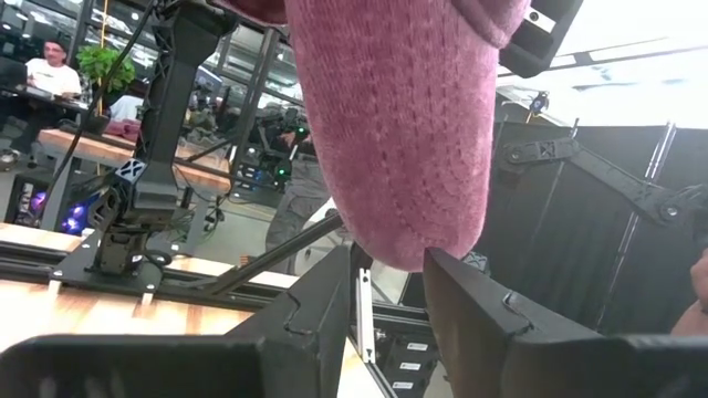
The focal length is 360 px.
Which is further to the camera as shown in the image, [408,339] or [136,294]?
[408,339]

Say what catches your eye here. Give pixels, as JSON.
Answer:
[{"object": "red hat", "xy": [399, 122]}]

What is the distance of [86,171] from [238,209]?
64.23 inches

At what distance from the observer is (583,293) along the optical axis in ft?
5.882

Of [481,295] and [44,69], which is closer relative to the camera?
[481,295]

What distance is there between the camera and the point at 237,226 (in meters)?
3.269

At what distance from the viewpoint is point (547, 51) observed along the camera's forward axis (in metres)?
0.223

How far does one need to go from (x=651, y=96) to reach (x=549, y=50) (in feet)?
12.139

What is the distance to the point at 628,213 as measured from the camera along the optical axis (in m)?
1.703

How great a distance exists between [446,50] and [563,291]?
7.080 feet

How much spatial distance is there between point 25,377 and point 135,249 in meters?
0.547

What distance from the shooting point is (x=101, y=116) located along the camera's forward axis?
171.3cm

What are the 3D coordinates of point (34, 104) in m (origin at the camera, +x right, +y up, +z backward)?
(-2.784, 0.850, -3.069)

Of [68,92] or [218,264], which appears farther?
[68,92]

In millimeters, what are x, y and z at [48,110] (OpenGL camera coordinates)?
(-2681, 805, -3080)

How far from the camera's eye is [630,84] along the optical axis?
3.094 meters

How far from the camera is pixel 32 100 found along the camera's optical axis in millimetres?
3061

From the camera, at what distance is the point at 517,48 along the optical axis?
229mm
